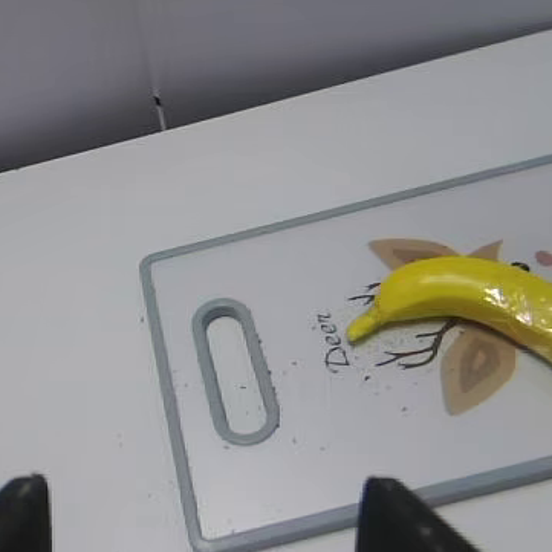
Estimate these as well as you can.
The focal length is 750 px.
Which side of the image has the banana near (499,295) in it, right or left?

right

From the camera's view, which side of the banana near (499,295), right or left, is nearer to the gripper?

left

